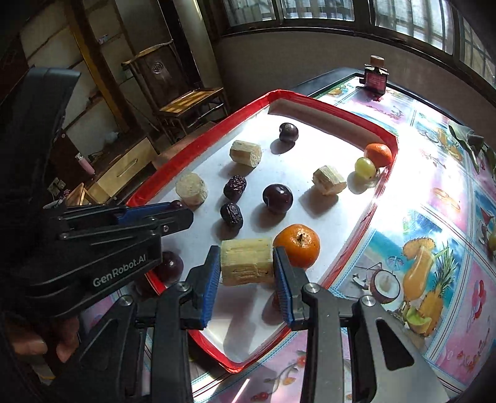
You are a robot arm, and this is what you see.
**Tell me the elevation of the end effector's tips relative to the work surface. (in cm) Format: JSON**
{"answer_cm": 3.5}

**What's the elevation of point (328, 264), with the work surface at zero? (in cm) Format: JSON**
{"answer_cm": 0.0}

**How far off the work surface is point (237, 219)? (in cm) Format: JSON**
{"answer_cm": 1.9}

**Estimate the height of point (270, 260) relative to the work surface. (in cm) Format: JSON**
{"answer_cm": 4.7}

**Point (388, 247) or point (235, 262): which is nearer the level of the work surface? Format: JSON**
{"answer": "point (388, 247)"}

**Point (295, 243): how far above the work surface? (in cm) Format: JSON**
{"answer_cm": 3.3}

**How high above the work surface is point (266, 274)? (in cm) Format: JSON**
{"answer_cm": 4.0}

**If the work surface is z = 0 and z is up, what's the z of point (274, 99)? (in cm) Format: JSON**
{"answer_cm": 2.5}

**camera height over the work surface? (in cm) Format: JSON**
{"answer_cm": 15.9}

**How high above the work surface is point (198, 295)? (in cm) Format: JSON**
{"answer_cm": 8.2}

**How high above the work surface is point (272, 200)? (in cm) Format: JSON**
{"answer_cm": 2.3}

